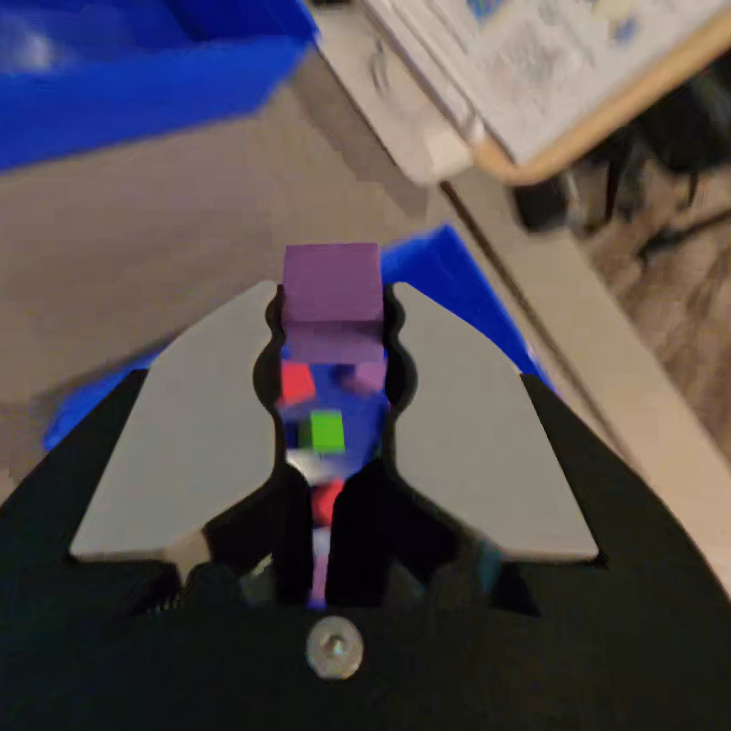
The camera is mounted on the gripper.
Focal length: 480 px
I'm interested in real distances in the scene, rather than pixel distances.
Question: How far would I have to move to get from the point at 564,666 to the point at 516,227 in a straight line?
Answer: 588 mm.

Question: How far does the point at 516,227 lie from the point of view of this shot?
Answer: 580 mm.

Question: Measure the straight-line distance from the point at 569,345 to the point at 300,277.
Answer: 516 mm.

Question: Which is closer to the camera if you compare the point at 569,345 and the point at 564,666?
Answer: The point at 564,666.

Question: Checking: how far is the point at 300,277 from my camera right now?
Answer: 121 mm.

Question: The point at 713,305 is how far from the camera?
Answer: 2529 mm.

Question: How far back from the lens is the point at 367,3?
Answer: 374 mm.

Question: How far is the point at 136,215 from me, looking through this camera?
Answer: 331 mm.

